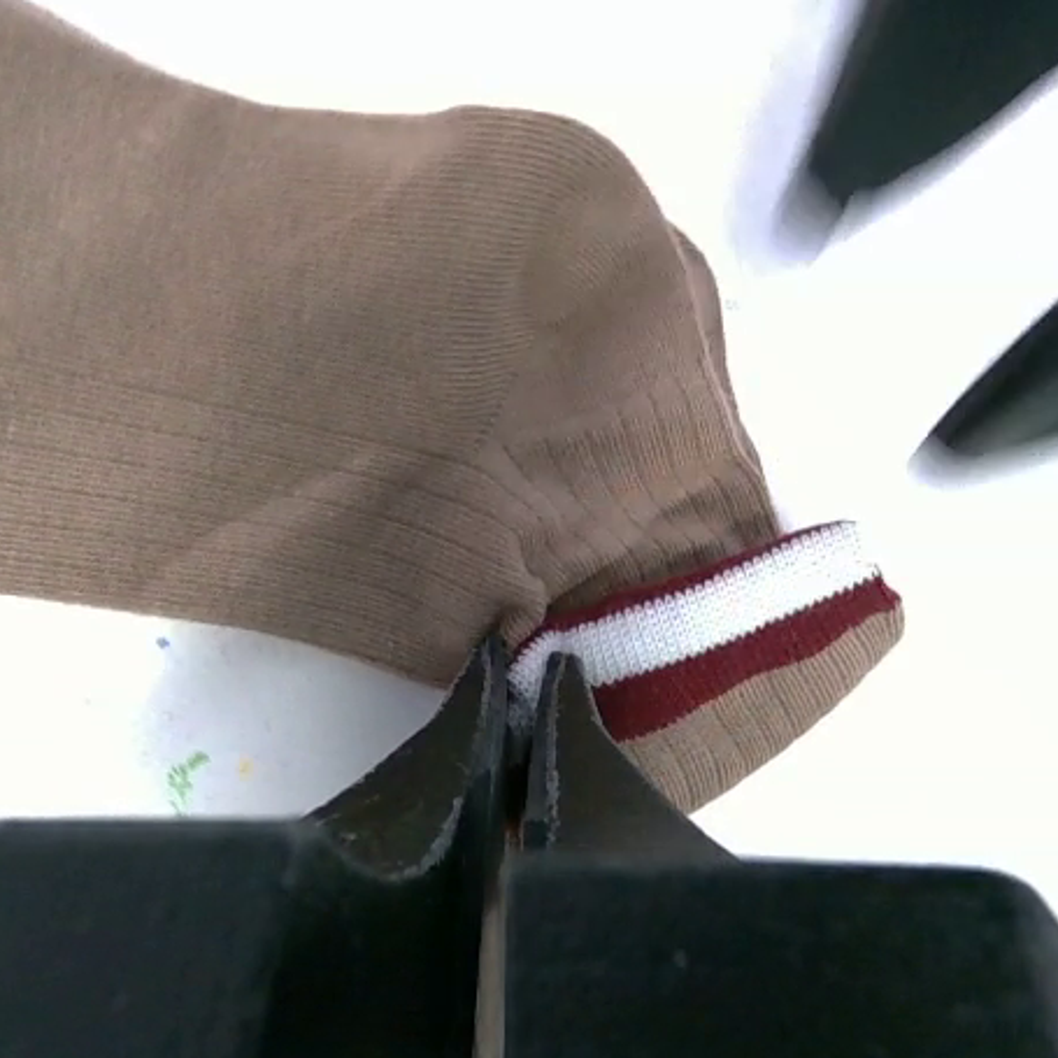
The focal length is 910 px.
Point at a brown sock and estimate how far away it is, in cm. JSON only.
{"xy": [354, 384], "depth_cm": 14.1}
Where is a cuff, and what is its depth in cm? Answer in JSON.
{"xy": [717, 663], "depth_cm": 15.1}
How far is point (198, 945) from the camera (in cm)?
3.2
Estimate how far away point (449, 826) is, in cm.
7.8
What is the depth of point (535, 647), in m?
0.145
